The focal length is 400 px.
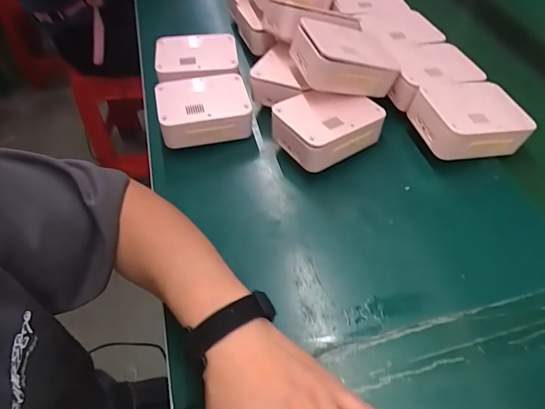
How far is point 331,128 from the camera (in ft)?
1.629

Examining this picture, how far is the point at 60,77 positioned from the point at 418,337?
1.876 metres

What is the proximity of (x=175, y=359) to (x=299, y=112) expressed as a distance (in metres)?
0.329

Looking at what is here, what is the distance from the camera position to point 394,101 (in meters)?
0.557

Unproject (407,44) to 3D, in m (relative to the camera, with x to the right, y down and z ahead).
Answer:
(0.201, -0.237, 0.587)

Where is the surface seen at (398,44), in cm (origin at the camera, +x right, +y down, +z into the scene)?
(18.8, -23.7, 58.7)

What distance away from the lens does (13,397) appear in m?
0.275

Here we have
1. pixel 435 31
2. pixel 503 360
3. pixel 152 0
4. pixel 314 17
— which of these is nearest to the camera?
pixel 503 360

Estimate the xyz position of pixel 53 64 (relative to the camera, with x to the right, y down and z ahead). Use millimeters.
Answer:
(-951, -609, 1714)

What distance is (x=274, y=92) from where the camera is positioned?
1.852 feet

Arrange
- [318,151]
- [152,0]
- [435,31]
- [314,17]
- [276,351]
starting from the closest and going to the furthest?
[276,351] < [318,151] < [314,17] < [435,31] < [152,0]

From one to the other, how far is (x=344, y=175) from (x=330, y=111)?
8.8 cm

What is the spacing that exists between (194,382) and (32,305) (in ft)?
0.508

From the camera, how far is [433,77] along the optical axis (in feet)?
1.735

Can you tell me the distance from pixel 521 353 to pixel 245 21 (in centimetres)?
61.3

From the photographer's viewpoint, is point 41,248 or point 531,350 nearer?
point 41,248

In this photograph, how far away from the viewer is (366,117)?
0.508 metres

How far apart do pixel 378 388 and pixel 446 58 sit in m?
0.458

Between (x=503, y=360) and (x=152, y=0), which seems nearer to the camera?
(x=503, y=360)

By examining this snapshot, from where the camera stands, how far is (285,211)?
0.497m

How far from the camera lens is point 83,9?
97.1 cm

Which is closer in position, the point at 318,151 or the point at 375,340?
the point at 375,340

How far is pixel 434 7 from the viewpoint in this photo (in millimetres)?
897
